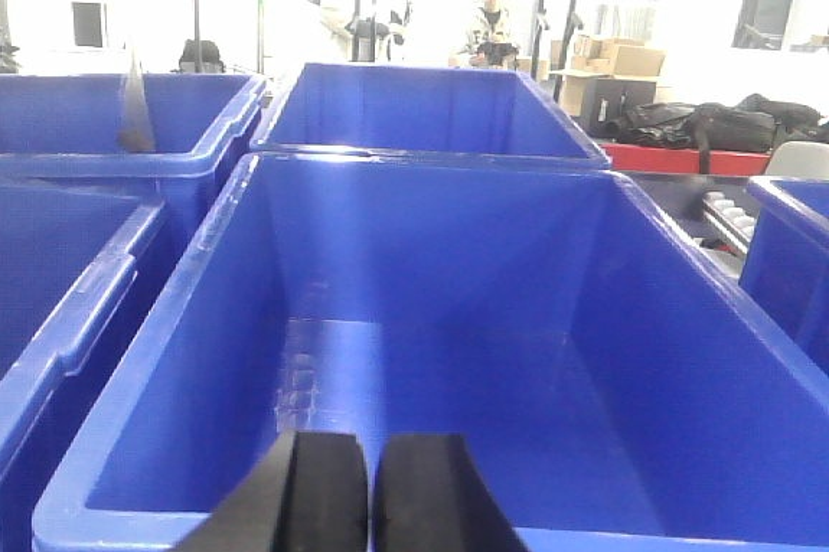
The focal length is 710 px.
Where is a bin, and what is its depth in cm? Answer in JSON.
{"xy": [365, 108], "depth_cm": 105.4}
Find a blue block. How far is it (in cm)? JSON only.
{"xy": [36, 281], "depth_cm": 56.0}
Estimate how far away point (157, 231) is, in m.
0.515
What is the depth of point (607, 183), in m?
0.640
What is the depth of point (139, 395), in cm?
31.6
